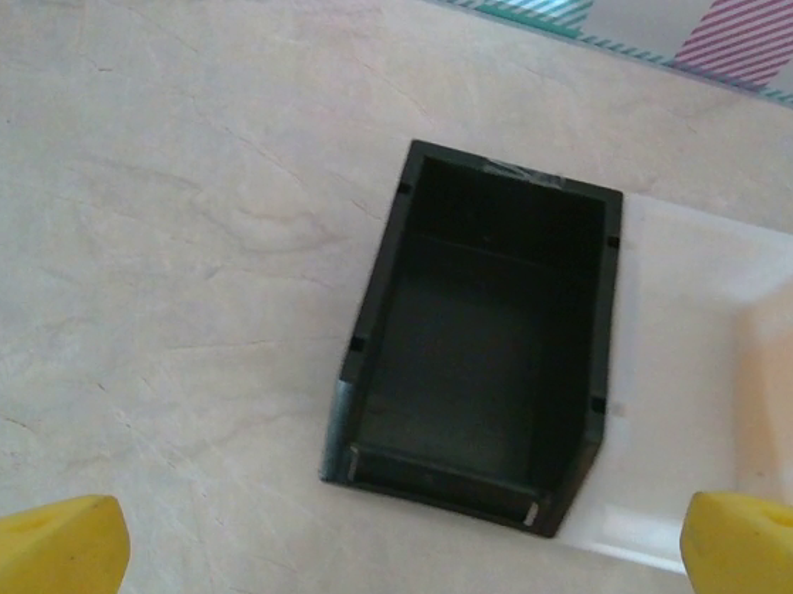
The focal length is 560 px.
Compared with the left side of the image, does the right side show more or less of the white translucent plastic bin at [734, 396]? more
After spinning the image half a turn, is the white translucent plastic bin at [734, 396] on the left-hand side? yes
